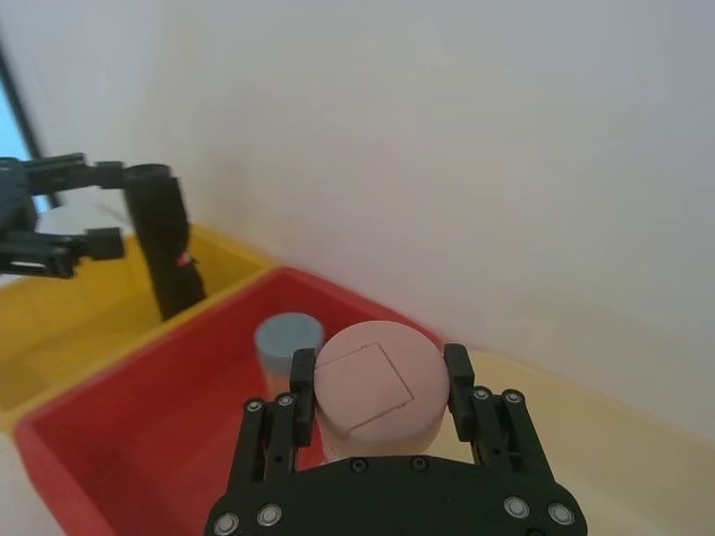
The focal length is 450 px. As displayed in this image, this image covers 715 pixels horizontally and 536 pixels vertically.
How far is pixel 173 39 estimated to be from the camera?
0.421 meters

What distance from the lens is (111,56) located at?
19.73 inches

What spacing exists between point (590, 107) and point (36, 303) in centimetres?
49.1

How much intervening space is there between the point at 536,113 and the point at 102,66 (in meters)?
0.508

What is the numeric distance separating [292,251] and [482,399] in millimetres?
317

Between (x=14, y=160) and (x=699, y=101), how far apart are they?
0.385 m

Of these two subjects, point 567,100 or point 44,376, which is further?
point 44,376

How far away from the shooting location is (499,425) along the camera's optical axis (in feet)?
0.471

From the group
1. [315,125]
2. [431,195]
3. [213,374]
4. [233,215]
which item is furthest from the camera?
[233,215]

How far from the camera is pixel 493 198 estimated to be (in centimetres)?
29.1

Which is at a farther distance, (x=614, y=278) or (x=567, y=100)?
(x=614, y=278)

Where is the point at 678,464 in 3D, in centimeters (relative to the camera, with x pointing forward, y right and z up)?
(26.6, 19.3, -11.8)

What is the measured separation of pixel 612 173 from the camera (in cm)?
24.2

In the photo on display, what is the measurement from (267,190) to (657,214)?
31.5cm

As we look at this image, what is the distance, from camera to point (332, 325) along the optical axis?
0.409 m

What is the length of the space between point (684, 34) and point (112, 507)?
0.430 meters

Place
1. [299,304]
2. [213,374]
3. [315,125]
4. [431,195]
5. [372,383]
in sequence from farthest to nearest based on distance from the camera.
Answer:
1. [299,304]
2. [213,374]
3. [315,125]
4. [431,195]
5. [372,383]

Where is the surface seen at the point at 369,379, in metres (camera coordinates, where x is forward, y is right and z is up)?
(0.159, 0.004, -0.039)

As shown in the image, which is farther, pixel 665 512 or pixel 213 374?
pixel 213 374

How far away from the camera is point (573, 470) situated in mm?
312

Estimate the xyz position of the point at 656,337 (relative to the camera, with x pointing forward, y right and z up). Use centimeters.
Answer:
(26.4, 17.9, -4.1)

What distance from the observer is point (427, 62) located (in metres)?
0.279

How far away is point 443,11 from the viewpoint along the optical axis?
26.0 cm
